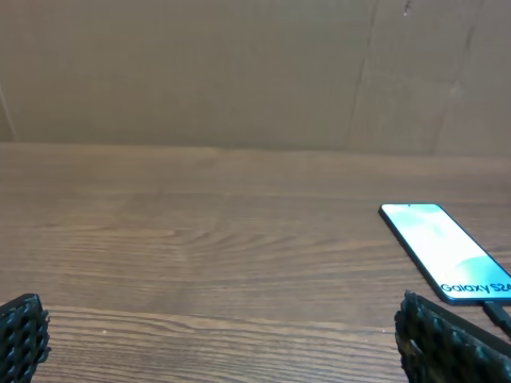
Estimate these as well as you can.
**Question:** Robot, how far forward along the tool axis is the phone from your fingertips?
**Answer:** 188 mm

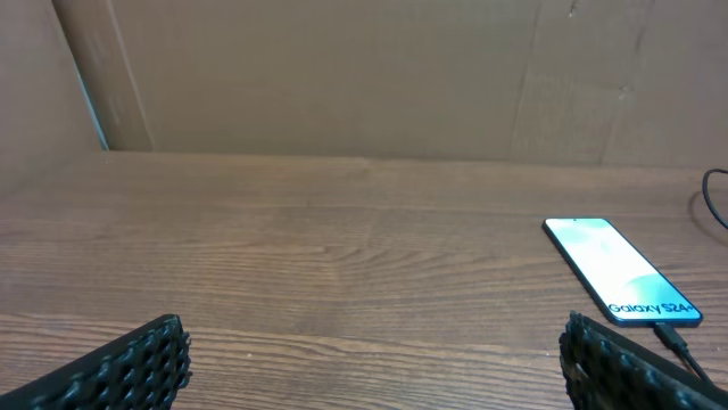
**Question:** Robot, how far forward along the tool axis is the phone from your fingertips?
**Answer:** 188 mm

